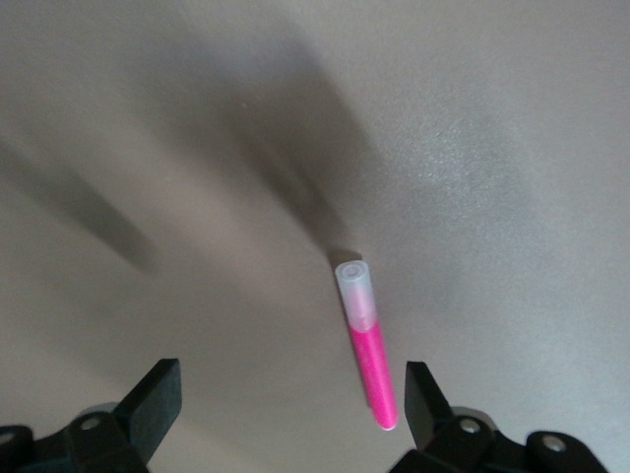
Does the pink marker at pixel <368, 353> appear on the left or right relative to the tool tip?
right

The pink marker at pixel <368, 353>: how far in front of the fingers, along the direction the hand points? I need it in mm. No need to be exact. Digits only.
45

